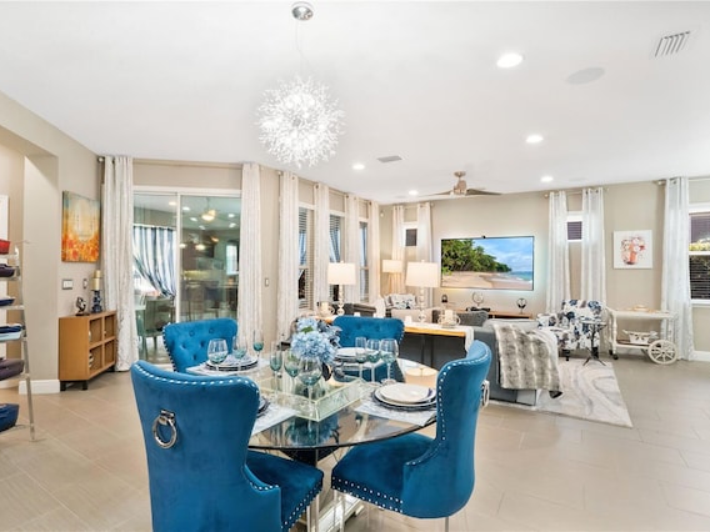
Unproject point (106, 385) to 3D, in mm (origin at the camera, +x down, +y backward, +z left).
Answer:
(1421, -4414, 2957)

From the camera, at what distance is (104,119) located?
12.3ft

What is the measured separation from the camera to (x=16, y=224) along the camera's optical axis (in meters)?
4.30

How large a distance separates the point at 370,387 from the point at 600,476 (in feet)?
6.18

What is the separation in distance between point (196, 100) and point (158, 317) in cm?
333

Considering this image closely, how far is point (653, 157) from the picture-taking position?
504cm

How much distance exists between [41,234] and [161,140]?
1675 millimetres

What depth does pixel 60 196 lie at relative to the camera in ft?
13.7

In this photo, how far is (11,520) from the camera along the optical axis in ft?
6.87

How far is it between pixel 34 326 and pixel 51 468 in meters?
2.21

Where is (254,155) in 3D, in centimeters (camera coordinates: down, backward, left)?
(-148, -500, 135)

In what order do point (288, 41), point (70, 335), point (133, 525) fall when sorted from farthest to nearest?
point (70, 335)
point (288, 41)
point (133, 525)

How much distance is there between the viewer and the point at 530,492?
242 centimetres

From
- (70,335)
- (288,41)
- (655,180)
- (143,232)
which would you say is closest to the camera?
(288,41)

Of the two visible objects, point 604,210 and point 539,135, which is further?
point 604,210

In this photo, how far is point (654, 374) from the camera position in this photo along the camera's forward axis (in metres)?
5.22

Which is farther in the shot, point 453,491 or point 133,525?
point 133,525

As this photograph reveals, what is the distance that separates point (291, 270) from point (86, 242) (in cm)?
269

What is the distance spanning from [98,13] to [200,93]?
3.37 ft

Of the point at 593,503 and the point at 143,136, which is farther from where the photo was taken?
the point at 143,136

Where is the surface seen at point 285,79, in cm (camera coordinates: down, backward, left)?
(-147, -295, 55)

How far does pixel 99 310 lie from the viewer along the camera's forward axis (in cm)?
461

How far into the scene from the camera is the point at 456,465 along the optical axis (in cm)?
156
